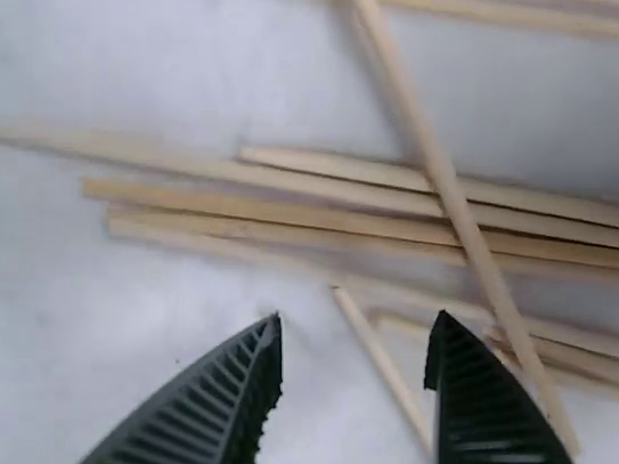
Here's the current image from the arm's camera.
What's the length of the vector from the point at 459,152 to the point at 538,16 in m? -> 0.035 metres.
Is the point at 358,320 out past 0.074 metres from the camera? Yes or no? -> Yes.
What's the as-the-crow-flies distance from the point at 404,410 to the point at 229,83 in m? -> 0.120 metres.
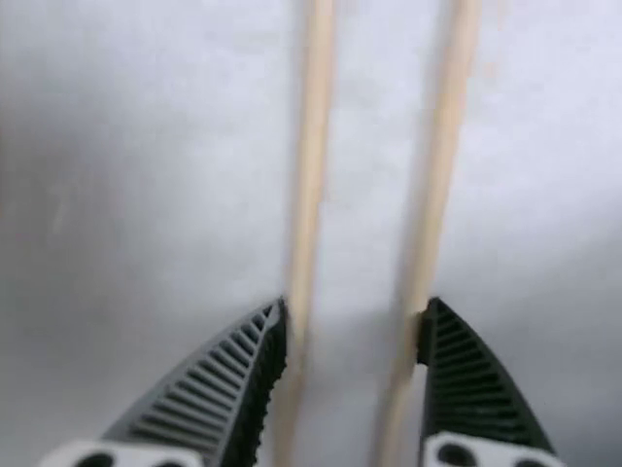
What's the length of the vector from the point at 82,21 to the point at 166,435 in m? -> 0.081 metres.
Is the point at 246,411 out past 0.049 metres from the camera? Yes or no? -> Yes.
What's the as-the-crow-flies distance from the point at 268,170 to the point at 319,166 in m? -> 0.012 metres.
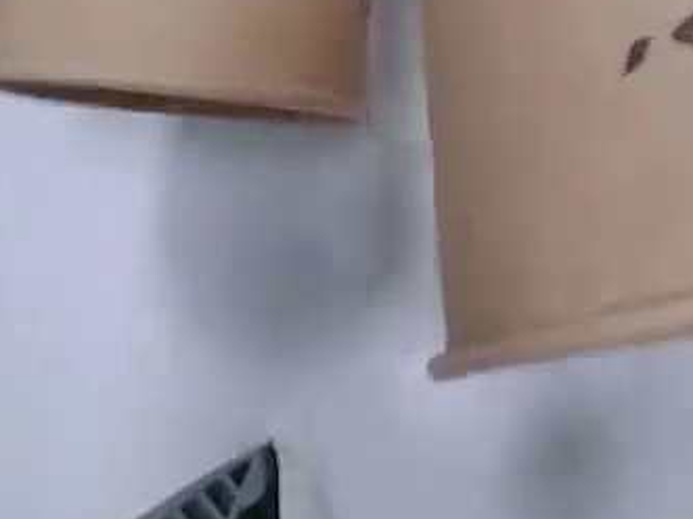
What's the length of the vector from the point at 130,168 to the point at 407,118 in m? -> 0.071 metres.
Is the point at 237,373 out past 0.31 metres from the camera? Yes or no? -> No.
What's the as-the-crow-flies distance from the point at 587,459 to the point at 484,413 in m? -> 0.020 metres.
